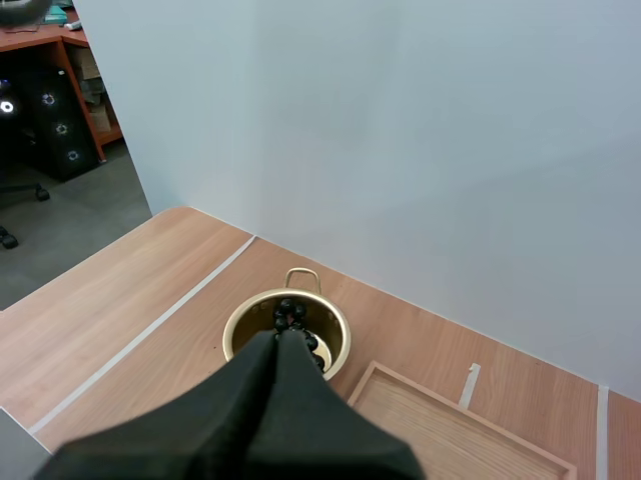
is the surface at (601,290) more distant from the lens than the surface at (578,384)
no
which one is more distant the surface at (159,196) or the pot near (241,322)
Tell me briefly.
The surface at (159,196), by depth.
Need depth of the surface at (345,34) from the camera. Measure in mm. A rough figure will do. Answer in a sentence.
It's about 452 mm away.
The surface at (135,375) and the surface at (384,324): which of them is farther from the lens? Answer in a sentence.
The surface at (384,324) is the farther one.
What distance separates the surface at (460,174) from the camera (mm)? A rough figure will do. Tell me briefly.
Around 479 mm.
